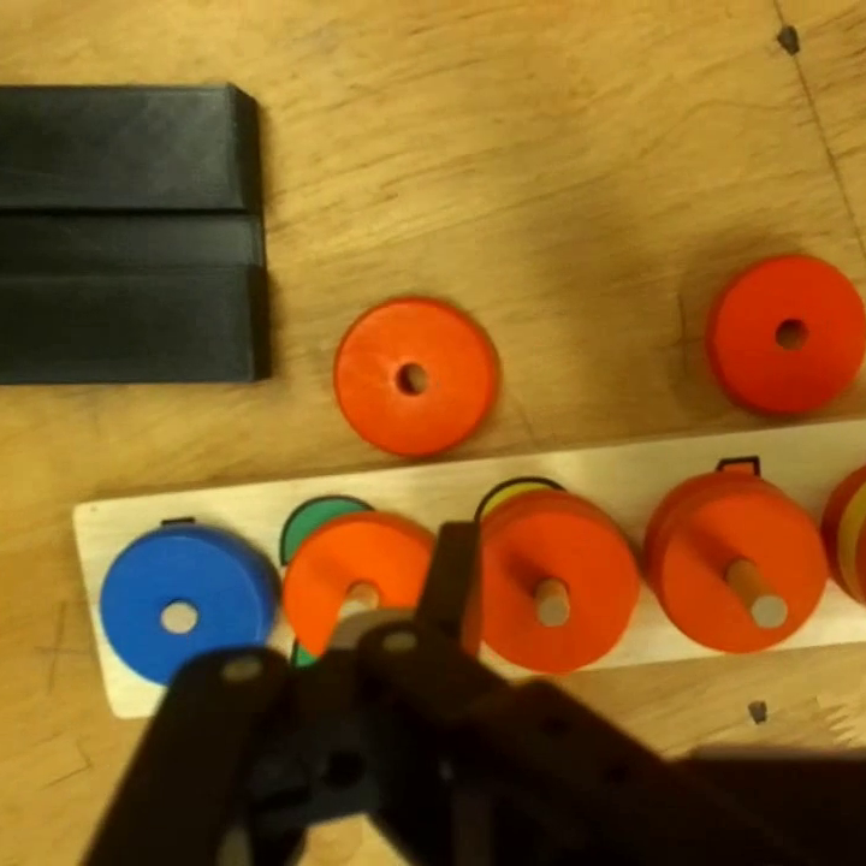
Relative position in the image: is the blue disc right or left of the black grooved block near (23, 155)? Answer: right
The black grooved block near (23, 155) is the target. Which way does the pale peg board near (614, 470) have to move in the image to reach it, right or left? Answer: left
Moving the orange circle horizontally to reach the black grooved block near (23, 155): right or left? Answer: left
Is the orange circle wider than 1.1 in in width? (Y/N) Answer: Y
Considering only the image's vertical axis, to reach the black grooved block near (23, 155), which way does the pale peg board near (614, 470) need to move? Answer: up
